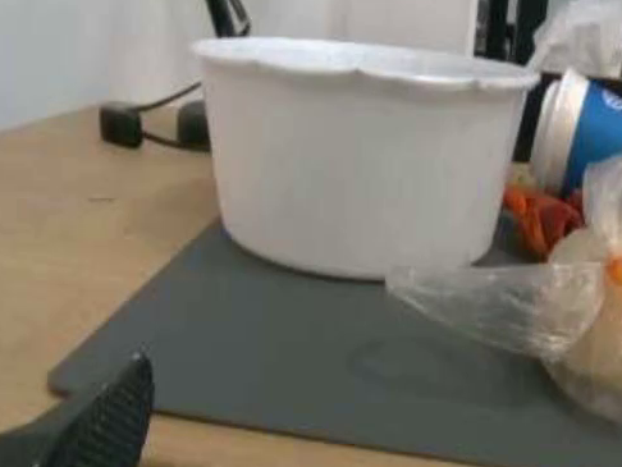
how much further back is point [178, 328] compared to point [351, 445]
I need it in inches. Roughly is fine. 3 inches farther.
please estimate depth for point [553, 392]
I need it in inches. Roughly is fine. Around 11 inches.
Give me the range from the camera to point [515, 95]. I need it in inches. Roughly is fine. I'd estimate 14 inches.
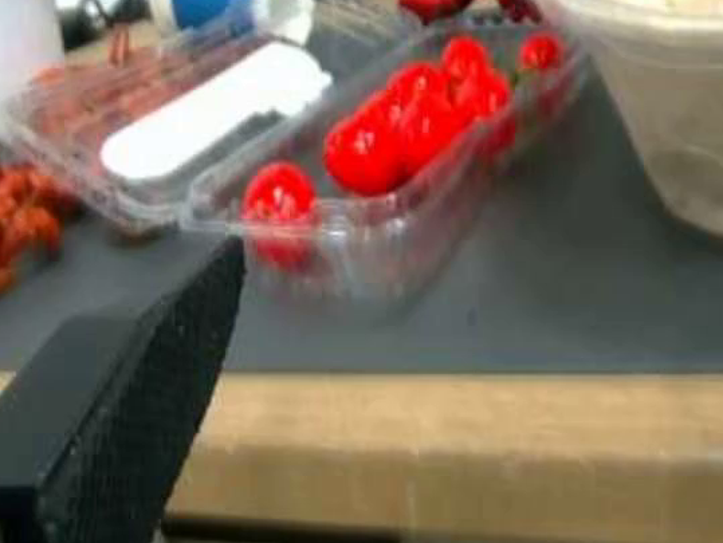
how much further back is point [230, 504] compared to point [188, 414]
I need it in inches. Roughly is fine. 3 inches farther.
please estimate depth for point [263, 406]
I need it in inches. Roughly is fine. Around 7 inches.
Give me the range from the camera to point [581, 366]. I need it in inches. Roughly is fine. I'd estimate 7 inches.
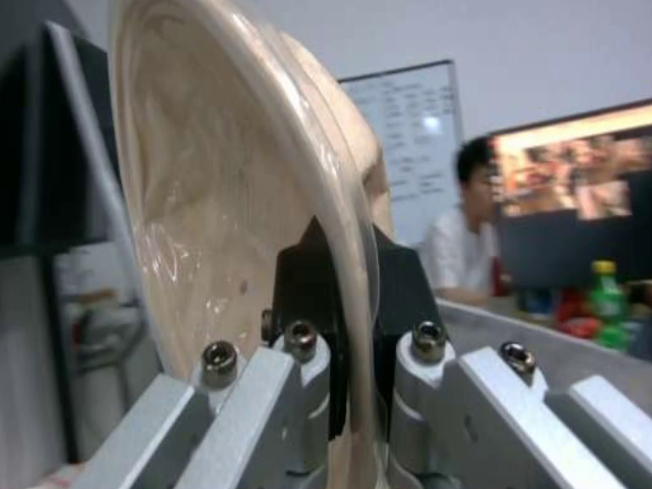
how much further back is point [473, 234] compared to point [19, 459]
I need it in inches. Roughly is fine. 30 inches farther.
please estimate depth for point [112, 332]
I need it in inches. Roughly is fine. Around 68 inches.
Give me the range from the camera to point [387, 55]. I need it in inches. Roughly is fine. I'd estimate 109 inches.
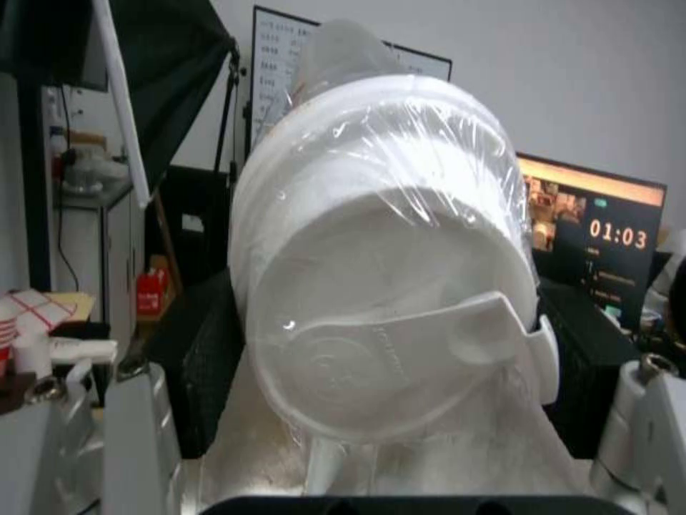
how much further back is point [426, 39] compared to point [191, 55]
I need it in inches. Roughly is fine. 61 inches farther.
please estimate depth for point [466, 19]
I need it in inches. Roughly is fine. Around 103 inches.
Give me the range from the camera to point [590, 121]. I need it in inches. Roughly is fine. I'd estimate 115 inches.
